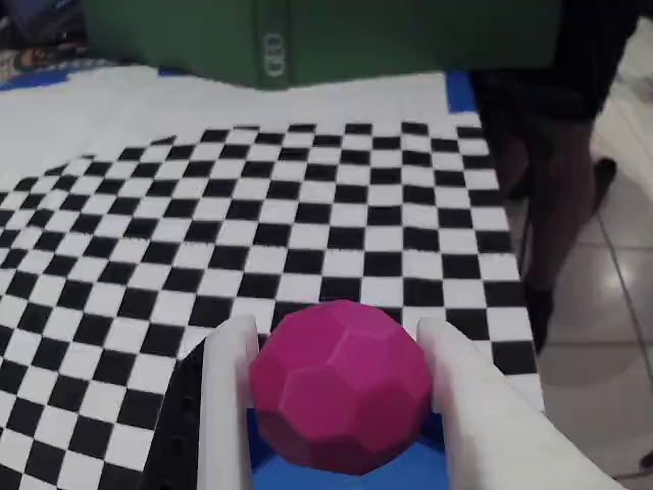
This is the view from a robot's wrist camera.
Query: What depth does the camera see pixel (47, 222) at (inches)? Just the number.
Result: 11.9
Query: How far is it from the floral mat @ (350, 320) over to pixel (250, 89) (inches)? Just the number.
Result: Not in this picture.
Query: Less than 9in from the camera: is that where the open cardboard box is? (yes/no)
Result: No open cardboard box in this image.
